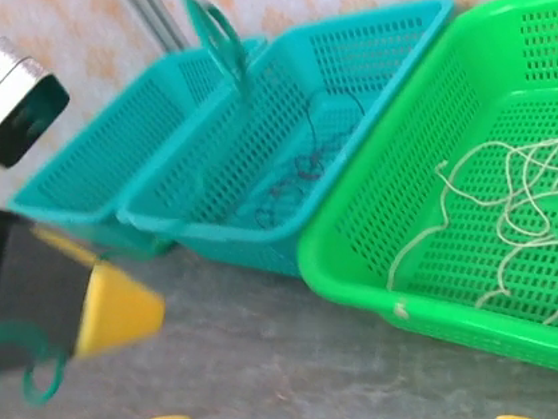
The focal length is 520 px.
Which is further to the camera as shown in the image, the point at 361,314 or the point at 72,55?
the point at 72,55

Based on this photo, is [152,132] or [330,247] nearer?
[330,247]

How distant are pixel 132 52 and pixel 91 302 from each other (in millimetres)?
737

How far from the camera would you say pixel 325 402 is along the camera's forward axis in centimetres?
39.5

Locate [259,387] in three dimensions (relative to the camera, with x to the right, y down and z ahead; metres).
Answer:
(-0.016, 0.151, 0.438)

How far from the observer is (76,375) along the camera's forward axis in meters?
0.57

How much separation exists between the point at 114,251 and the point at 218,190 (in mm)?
193

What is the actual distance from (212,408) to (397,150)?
27.5 cm

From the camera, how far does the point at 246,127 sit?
658 millimetres

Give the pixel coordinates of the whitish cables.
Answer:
[537,203]

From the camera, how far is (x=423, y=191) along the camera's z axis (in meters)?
0.47

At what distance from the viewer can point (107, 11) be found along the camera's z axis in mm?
837

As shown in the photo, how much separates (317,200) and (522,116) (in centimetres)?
25.9

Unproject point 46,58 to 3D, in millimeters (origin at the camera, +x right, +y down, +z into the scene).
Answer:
(-319, -208, 777)

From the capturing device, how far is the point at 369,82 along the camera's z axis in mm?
666

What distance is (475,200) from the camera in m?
0.45

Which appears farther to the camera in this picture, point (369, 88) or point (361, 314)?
point (369, 88)

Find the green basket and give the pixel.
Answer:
(510, 344)

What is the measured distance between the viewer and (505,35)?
512 mm
